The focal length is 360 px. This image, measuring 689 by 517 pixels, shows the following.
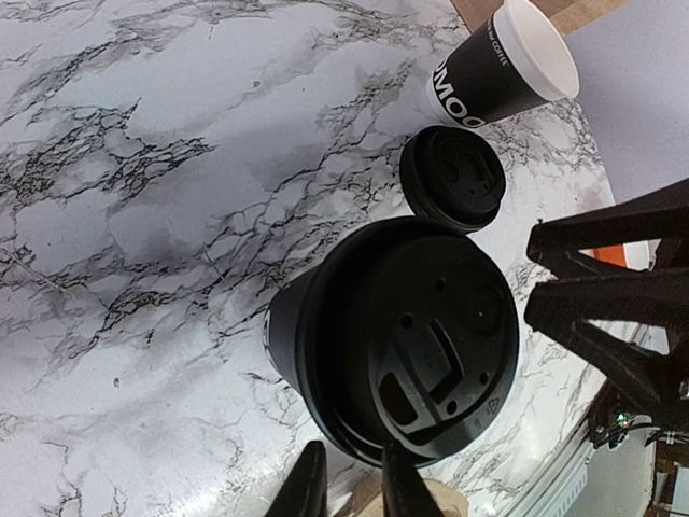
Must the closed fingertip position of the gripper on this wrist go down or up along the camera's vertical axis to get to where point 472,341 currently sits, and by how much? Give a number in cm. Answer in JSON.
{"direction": "up", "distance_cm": 2.8}

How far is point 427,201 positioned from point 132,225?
18.8 centimetres

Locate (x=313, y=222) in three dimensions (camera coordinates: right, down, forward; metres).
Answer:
(-0.023, -0.027, 0.225)

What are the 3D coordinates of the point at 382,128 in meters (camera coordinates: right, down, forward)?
(0.024, -0.103, 0.260)

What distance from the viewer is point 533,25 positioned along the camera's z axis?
20.3 cm

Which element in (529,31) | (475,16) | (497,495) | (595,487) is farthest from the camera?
(595,487)

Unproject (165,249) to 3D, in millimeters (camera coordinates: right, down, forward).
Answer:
(-101, -9, 181)

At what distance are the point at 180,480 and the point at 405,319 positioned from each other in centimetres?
16.7

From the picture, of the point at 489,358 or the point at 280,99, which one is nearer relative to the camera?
the point at 489,358

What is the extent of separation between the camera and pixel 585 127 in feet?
1.500

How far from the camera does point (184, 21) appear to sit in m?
0.194

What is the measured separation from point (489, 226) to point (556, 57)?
0.155 m

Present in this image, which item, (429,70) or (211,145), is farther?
(429,70)

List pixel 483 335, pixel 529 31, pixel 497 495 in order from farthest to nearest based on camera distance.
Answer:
pixel 497 495 → pixel 529 31 → pixel 483 335

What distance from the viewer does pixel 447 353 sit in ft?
0.354

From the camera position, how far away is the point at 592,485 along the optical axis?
1.257ft

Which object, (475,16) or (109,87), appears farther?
(475,16)

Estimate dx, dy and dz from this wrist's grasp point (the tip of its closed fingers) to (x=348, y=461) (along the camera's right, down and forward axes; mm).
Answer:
(-3, 76, 123)

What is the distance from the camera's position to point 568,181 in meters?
0.396

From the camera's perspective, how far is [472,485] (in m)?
0.265

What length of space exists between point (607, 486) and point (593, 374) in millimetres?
241

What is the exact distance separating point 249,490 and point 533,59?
1.060 feet

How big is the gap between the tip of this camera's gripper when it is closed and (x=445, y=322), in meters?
0.048

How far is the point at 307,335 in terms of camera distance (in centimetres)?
10.1

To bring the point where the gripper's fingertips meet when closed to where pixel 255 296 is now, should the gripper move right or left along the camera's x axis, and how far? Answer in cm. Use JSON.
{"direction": "left", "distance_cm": 5.5}

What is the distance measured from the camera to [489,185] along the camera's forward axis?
262 millimetres

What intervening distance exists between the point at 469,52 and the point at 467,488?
0.353 metres
